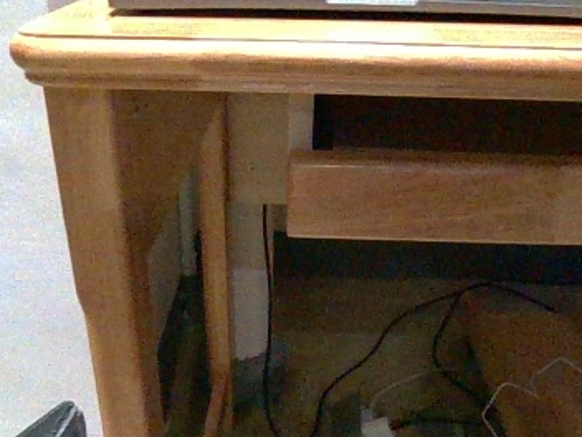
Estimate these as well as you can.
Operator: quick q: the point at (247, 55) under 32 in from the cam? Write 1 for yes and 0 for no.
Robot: 1
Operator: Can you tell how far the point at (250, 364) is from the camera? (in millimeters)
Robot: ~1083 mm
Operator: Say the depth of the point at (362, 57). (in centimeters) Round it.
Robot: ~32 cm
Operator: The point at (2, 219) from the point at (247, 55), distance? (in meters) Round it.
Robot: ~0.48 m
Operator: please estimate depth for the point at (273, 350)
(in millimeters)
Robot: ~1174 mm
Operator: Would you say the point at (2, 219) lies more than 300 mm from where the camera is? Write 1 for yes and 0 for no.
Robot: 1
